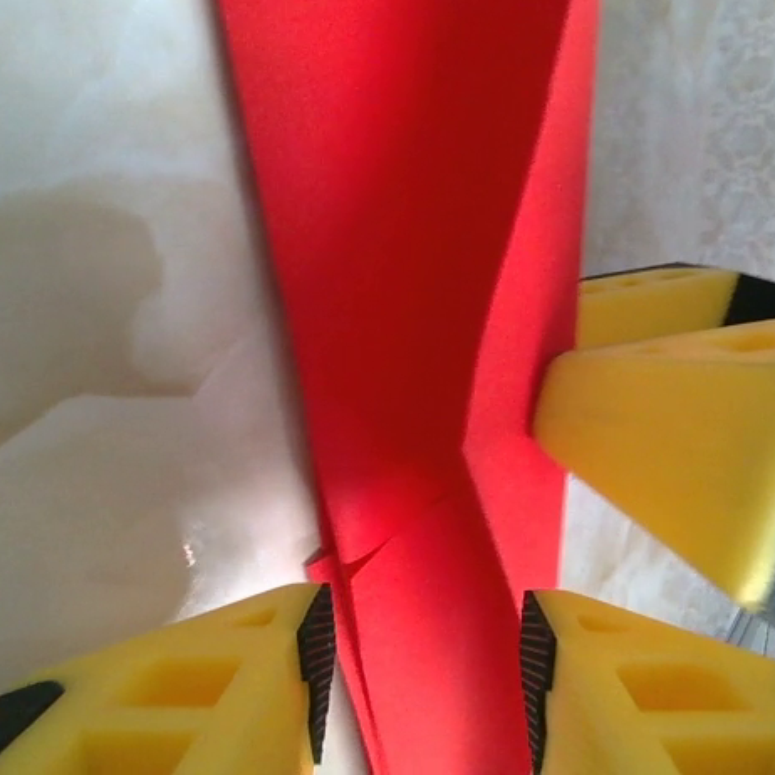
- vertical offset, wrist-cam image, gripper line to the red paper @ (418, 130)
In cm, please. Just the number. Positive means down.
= -6.2
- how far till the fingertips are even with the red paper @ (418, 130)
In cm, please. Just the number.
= 4.0
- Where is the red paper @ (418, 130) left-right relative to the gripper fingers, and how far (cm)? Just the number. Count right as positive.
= -0.2
